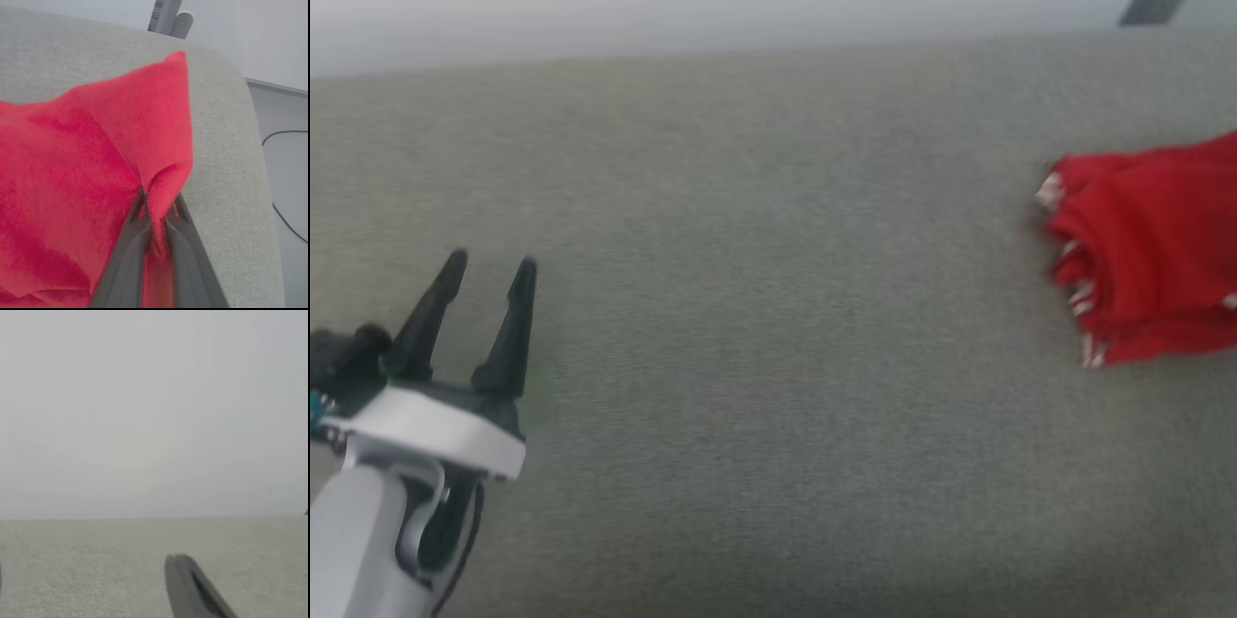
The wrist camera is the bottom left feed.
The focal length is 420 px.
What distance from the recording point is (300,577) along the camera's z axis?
34.8cm

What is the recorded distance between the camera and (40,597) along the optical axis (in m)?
0.257

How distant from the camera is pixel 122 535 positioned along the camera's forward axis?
1.139 ft

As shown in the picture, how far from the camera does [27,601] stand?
252 mm

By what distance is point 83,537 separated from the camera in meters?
0.332

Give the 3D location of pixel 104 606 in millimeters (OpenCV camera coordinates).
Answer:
(-33, 93, 263)

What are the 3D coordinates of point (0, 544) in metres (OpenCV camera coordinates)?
(-0.119, 0.062, 0.302)

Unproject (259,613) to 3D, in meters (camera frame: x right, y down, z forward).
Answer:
(0.073, 0.104, 0.294)

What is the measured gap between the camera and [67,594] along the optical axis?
10.45 inches

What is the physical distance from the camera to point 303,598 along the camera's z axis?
32.3 cm

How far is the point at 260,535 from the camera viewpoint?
1.316 feet

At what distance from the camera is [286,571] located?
353 millimetres
